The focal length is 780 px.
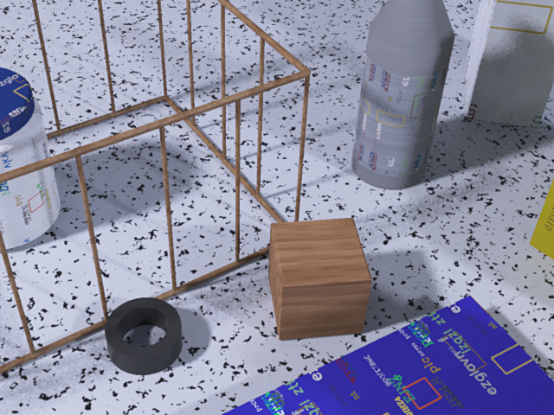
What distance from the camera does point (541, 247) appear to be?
59.0 centimetres

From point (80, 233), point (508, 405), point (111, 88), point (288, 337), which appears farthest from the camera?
point (111, 88)

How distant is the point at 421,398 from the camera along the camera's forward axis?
1.545ft

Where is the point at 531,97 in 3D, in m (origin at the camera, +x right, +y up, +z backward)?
(0.223, 0.096, -0.686)

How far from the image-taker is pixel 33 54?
30.04 inches

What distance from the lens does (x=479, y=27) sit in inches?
27.99

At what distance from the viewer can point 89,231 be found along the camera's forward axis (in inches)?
18.31

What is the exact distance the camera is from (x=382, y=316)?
543 mm

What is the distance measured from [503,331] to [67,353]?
284 millimetres

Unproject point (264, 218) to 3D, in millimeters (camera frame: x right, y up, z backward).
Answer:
(-10, -8, -609)

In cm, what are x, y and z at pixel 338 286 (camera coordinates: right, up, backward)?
(3.9, -5.0, -49.2)

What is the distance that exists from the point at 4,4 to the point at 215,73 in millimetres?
258

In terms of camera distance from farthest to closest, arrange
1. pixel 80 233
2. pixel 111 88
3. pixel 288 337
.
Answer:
pixel 111 88 > pixel 80 233 > pixel 288 337

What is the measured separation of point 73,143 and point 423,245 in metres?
0.305

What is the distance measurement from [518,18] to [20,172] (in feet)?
1.392

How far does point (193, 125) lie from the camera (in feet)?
2.233

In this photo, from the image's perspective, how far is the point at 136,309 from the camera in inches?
20.29

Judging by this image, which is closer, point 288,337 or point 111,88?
point 288,337

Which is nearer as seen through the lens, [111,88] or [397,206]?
[397,206]

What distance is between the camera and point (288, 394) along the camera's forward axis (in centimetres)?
46.9

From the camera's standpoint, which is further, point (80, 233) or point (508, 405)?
point (80, 233)

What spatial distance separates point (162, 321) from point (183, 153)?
187 mm

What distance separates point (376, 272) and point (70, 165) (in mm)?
266
